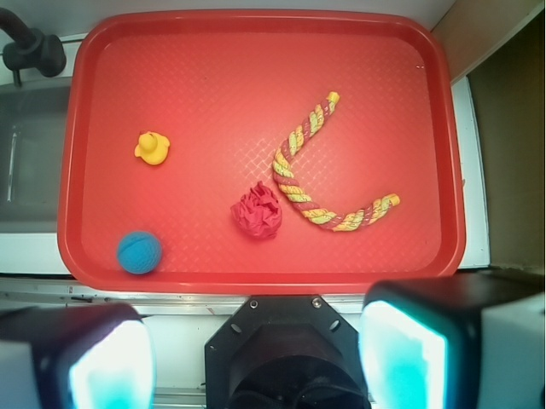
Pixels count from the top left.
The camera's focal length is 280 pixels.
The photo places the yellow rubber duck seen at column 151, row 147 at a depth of 27.3 centimetres.
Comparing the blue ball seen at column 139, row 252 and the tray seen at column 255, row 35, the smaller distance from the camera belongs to the blue ball.
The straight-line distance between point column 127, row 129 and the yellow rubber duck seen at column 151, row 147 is 4.5 centimetres.
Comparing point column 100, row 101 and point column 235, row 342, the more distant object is point column 100, row 101.
